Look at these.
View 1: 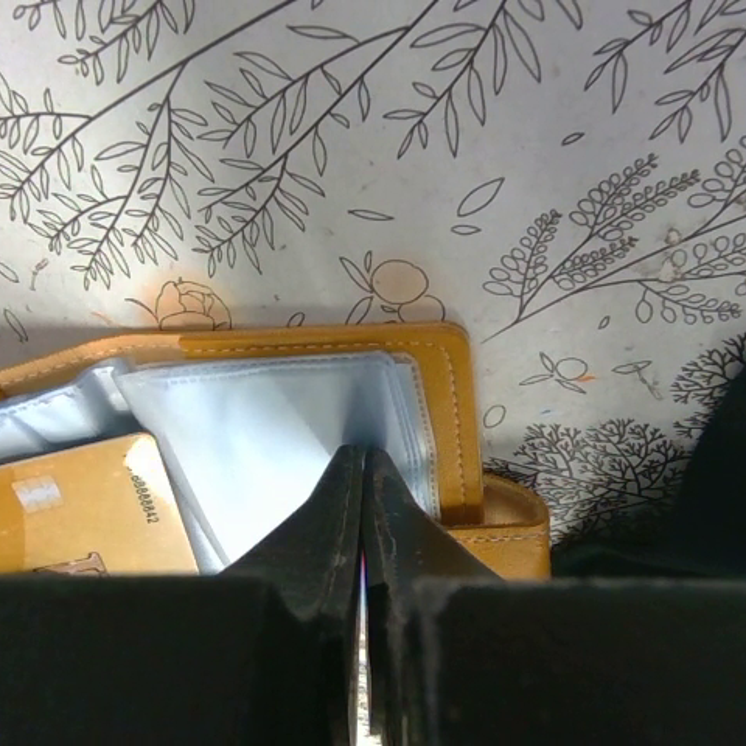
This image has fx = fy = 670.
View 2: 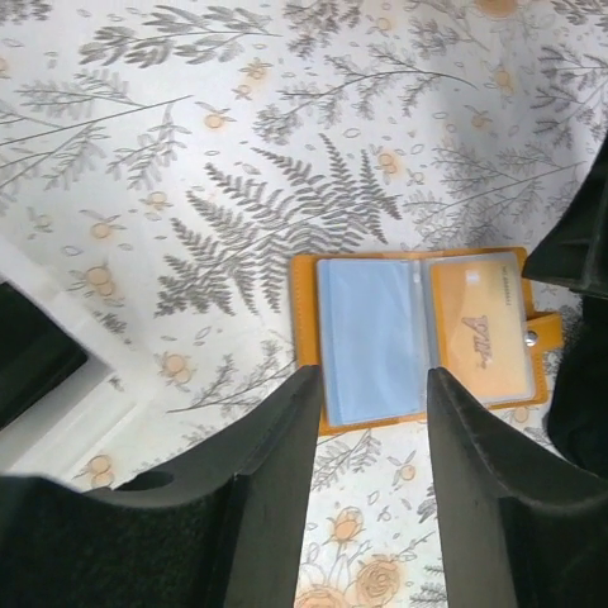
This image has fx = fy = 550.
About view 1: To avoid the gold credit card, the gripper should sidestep right.
